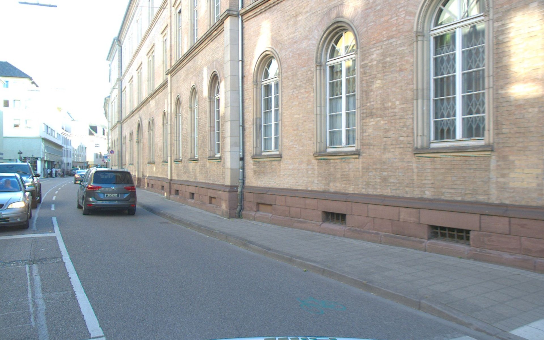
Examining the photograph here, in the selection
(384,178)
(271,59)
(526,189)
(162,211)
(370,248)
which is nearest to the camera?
(526,189)

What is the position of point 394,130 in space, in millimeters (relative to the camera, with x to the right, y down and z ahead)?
(2301, -691, 8929)

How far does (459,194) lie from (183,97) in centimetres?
1473

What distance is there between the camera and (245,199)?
45.0ft

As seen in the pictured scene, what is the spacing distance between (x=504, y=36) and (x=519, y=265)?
3317 millimetres

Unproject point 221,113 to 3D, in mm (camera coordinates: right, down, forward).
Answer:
(-1795, -1679, 14920)

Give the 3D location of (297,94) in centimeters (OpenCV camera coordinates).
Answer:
(53, -176, 1161)

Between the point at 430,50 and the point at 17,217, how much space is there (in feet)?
33.8

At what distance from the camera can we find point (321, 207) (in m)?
10.7

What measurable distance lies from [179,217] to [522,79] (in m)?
10.8

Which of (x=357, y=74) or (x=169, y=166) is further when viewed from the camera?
(x=169, y=166)

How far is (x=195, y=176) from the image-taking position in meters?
18.3

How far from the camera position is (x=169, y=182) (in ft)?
72.3

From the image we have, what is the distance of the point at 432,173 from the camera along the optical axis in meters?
8.20

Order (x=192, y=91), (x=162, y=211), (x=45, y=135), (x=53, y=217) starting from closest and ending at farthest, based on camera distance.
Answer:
(x=53, y=217) → (x=162, y=211) → (x=192, y=91) → (x=45, y=135)

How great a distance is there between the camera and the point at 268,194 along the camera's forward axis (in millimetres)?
12601

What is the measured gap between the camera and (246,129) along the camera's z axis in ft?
45.4

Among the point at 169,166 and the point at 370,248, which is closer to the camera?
the point at 370,248

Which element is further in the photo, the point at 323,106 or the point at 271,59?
the point at 271,59

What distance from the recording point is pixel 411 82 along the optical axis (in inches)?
338

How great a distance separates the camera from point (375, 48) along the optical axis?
936 cm

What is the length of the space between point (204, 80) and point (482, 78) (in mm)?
11237

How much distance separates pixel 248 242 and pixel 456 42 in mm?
5516
